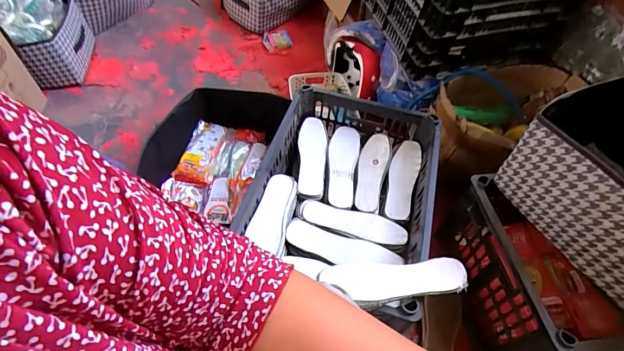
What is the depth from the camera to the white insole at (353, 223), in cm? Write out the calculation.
Edges: (298, 208), (407, 237)
True size across the line of sight ≈ 23.8 cm
Apparent size = √((407 - 298)² + (237 - 208)²) = 113 px
Focal length ≈ 360 px
Depth = focal length × true size / apparent size = 360 × 23.8 / 113 = 75.8 cm
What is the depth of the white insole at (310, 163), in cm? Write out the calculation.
Edges: (312, 116), (312, 198)
True size across the line of sight ≈ 19.2 cm
Apparent size = 198 - 116 = 82 px
Depth = focal length × true size / apparent size = 360 × 19.2 / 82 = 84.3 cm
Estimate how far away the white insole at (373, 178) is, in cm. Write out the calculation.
Edges: (379, 133), (362, 211)
True size across the line of sight ≈ 18.8 cm
Apparent size = √((379 - 362)² + (211 - 133)²) = 80 px
Depth = focal length × true size / apparent size = 360 × 18.8 / 80 = 84.6 cm
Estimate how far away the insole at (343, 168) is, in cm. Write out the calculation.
Edges: (347, 126), (337, 207)
True size across the line of sight ≈ 19.2 cm
Apparent size = √((347 - 337)² + (207 - 126)²) = 82 px
Depth = focal length × true size / apparent size = 360 × 19.2 / 82 = 84.3 cm
